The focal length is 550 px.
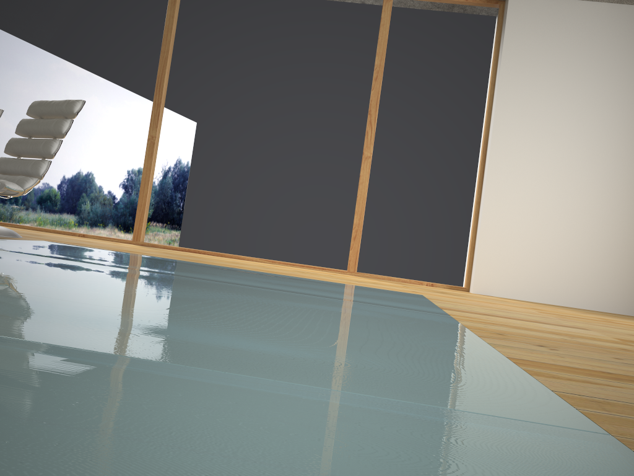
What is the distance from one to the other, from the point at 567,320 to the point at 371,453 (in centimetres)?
264

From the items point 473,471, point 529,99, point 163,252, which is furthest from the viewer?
point 529,99

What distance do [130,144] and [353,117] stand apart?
77.5 inches

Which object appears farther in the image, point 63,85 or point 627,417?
point 63,85

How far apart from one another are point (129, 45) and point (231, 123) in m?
1.18

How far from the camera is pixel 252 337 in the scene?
3.77ft

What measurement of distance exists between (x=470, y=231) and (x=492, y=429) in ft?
13.0

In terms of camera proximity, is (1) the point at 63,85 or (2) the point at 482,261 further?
(1) the point at 63,85

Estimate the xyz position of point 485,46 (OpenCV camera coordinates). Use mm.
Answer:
(1418, -1467, 4612)

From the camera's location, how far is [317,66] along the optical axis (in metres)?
4.73

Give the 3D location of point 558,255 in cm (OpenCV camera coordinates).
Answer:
(191, 27, 433)

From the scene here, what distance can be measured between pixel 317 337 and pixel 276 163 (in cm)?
355

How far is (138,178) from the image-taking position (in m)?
4.81

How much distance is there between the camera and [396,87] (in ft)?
15.3

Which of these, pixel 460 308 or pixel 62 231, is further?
pixel 62 231

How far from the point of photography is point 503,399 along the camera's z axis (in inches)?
35.5

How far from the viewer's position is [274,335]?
1.21 meters

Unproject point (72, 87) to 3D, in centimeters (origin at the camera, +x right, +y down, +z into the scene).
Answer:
(-218, -120, 491)

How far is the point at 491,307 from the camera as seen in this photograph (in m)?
3.03

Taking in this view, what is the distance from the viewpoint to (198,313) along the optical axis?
1.37 meters

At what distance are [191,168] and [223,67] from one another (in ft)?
3.03

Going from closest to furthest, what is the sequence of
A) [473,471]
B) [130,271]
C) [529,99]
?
[473,471], [130,271], [529,99]

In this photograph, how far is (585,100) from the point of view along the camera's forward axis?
4.37m
